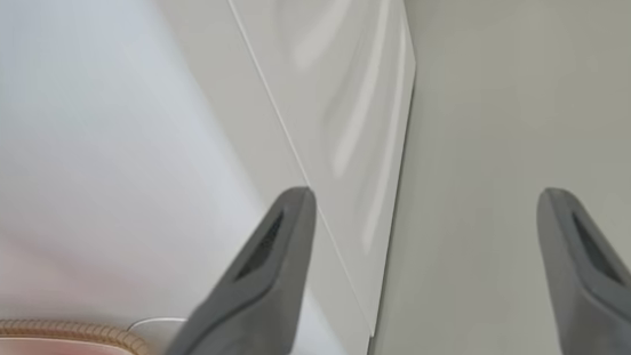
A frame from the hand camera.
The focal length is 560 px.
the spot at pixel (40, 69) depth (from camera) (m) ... 0.26
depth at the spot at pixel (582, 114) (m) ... 0.62
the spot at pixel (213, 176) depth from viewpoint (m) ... 0.29
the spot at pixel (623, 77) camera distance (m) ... 0.64
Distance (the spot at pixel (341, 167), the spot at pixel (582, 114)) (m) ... 0.36
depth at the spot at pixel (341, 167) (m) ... 0.42
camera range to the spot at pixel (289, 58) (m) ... 0.34
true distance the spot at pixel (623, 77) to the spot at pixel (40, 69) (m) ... 0.63
